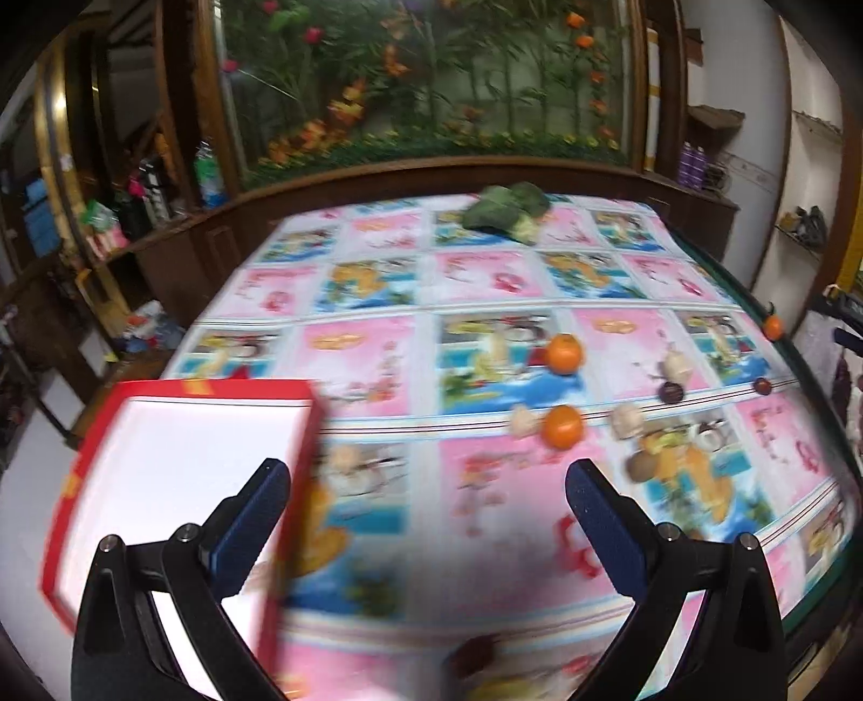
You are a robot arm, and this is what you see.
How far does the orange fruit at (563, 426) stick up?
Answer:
Its top is 2.5 cm up.
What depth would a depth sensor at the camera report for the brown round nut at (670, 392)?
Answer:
It's roughly 22.7 cm from the lens.
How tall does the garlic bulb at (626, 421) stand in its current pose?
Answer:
Its top is 2.2 cm up.
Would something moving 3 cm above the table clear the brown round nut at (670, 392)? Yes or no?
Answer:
Yes.
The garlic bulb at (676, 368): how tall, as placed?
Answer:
I'd say 2.3 cm.
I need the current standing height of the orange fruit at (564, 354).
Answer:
It stands 3.0 cm high.
